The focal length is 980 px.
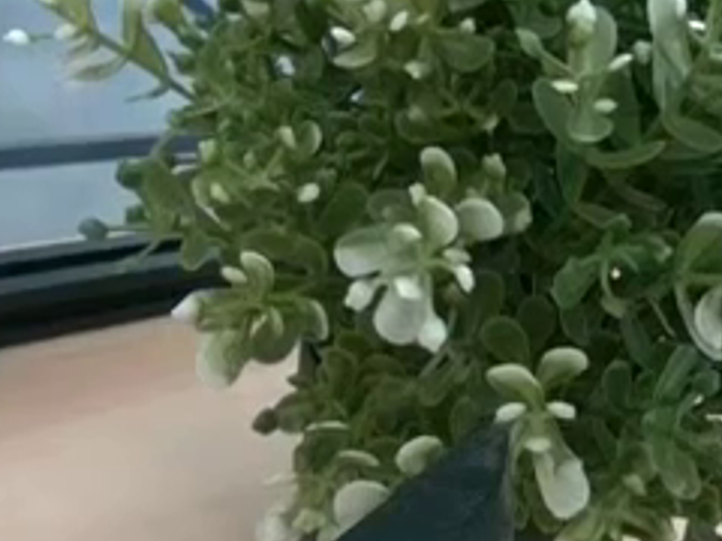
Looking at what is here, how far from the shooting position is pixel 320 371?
0.149m

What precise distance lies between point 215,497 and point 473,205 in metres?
0.179

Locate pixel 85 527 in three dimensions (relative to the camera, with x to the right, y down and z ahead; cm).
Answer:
(-6.8, 6.6, 26.3)

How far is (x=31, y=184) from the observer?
69.95 inches

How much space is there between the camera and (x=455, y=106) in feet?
0.474

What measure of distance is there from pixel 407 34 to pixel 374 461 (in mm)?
62

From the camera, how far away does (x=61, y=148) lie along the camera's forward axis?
6.213ft

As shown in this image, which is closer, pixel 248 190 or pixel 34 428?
pixel 248 190

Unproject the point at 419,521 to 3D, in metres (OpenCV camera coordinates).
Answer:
(0.005, 0.020, 0.079)

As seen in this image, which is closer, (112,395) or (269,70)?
(269,70)

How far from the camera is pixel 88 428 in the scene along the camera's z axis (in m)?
0.289

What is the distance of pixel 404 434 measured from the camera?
13.8 centimetres

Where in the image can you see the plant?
[621, 136]

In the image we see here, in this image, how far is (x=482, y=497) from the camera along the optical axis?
0.083m

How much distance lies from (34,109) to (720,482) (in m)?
1.989

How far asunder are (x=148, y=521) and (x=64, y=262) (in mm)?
92

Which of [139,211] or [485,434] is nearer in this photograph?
[485,434]

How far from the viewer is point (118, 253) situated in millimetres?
330
